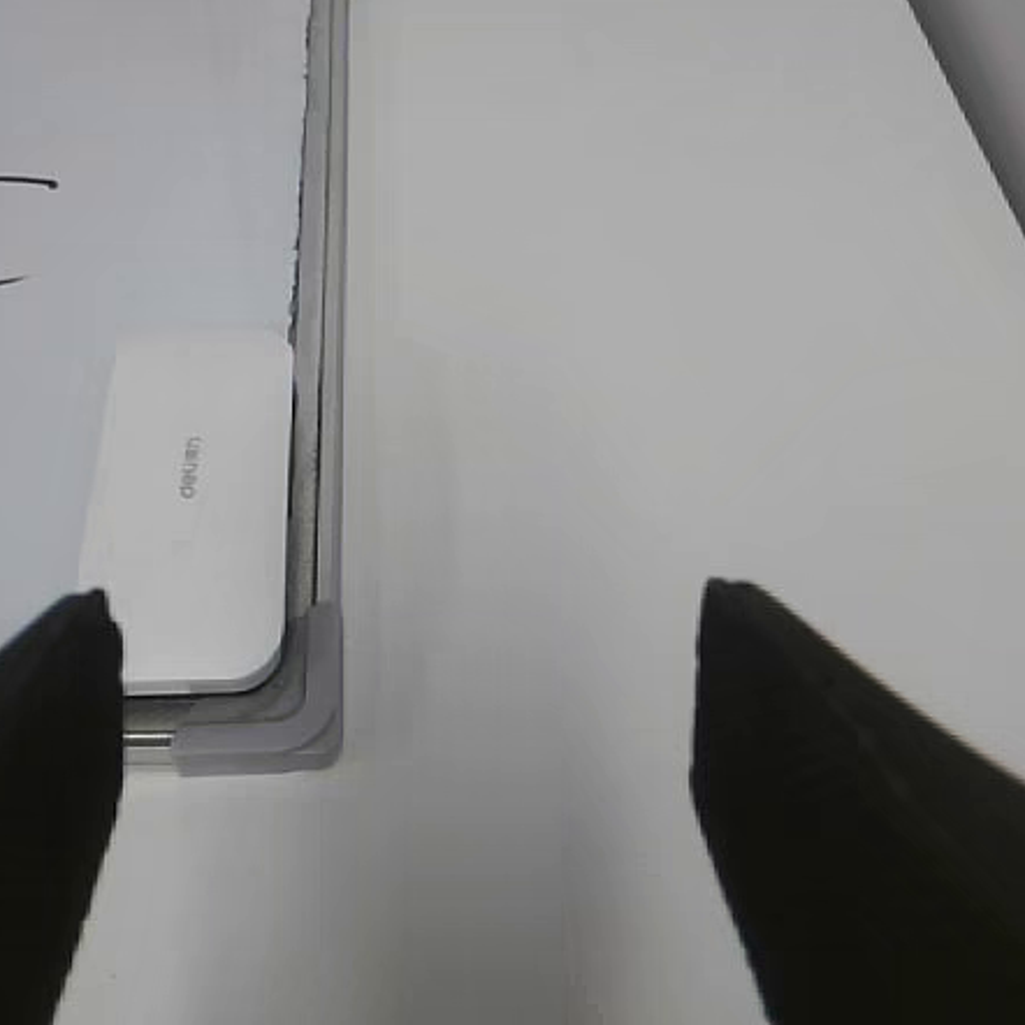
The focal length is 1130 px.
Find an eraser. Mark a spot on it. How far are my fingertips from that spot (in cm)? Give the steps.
Where the fingertips would meet: at (407, 664), depth ≈ 12.1 cm
Eraser: at (193, 504), depth ≈ 35.1 cm
Ahead = object depth - fingertip depth = 35.1 - 12.1 = 23.0 cm
Right of the fingertips ≈ -6.8 cm
Down from the fingertips ≈ -0.1 cm
Straight-line distance = √(ahead² + right² + down²) = √(23.0² + (-6.8)² + (-0.1)²) = 24.0 cm
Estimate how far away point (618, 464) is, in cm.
40.6
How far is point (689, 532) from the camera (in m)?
0.390
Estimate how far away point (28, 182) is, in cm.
47.2
